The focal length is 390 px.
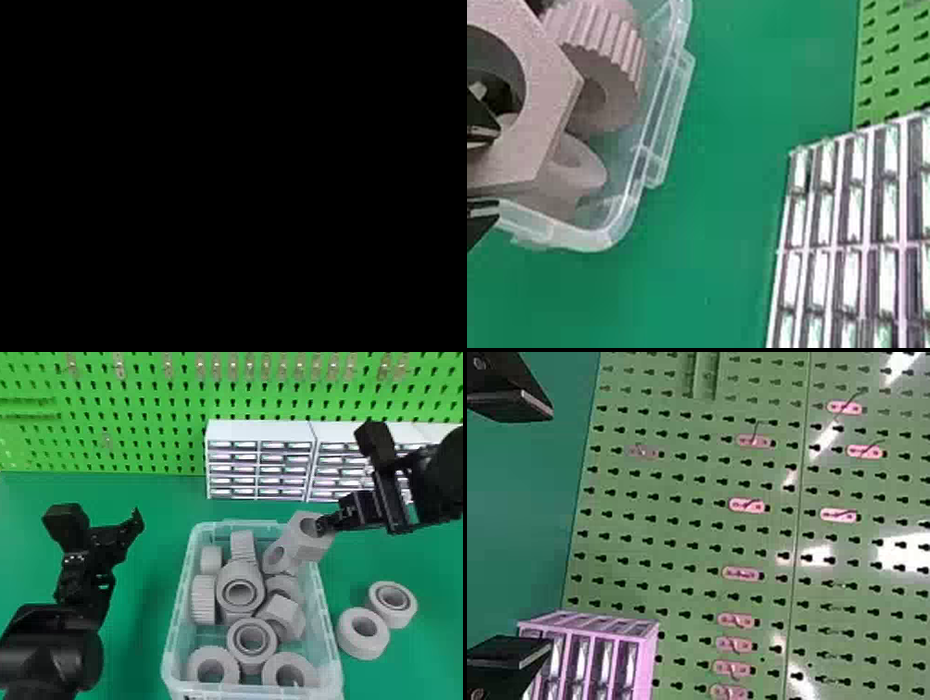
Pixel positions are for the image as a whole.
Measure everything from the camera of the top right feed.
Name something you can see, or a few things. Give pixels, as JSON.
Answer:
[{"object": "hex nut", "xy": [550, 87]}]

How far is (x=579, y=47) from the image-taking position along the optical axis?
10.79 inches

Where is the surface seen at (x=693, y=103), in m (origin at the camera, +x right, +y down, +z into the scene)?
(-0.009, -0.097, 0.538)

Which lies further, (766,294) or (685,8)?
(766,294)

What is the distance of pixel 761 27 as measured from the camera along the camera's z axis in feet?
2.178

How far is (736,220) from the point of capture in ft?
1.780

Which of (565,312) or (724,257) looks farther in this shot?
(724,257)

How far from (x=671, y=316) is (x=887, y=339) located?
0.731ft

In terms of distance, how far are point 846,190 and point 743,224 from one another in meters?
0.140

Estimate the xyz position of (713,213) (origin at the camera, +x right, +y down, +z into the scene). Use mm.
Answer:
(17, 52, 519)

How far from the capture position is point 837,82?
769mm

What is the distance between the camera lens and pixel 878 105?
0.739m

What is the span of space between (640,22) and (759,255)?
345mm

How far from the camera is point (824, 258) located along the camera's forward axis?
50.8 centimetres

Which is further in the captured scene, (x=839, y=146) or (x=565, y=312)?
(x=839, y=146)

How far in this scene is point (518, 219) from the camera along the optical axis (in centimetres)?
24.2

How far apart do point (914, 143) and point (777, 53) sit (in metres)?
0.285

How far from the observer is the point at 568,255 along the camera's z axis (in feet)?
1.280
